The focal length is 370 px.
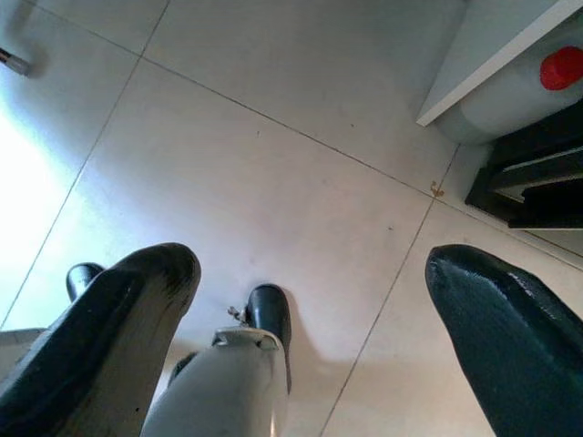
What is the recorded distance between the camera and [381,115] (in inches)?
25.41

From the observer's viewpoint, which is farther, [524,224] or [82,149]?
[82,149]

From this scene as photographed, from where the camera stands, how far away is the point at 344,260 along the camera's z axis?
644 mm

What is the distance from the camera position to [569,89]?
0.42 metres

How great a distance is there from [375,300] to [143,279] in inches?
24.20

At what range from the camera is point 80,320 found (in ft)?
0.20

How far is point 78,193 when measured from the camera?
0.65 m

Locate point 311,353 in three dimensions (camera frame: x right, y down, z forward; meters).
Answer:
(0.034, 0.242, 0.645)

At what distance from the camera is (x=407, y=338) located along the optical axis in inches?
25.45

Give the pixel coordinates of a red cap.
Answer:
(565, 68)

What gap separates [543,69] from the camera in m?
0.42

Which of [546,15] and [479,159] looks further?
[479,159]

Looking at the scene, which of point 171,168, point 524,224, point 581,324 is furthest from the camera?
point 171,168

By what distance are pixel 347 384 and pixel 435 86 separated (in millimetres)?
537

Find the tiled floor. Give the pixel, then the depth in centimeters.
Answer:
(274,137), 64.4 centimeters

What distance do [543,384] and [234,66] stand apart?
66.7 centimetres

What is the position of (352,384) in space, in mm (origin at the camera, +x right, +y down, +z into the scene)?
(106, 298, 647)

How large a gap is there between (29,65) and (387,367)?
0.83m

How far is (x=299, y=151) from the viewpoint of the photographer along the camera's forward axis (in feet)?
2.11
